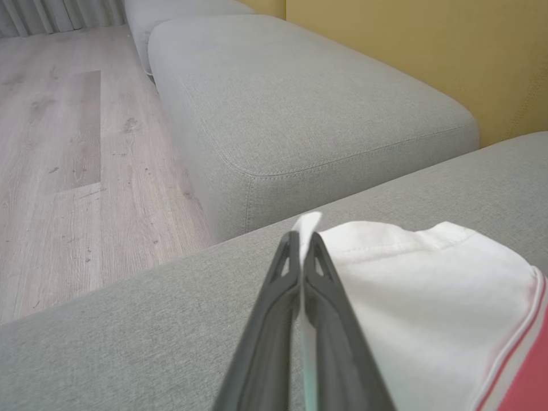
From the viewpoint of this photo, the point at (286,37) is 0.858 m away.
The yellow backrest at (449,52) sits 0.620 m from the camera.
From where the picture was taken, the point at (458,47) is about 0.596 m away.
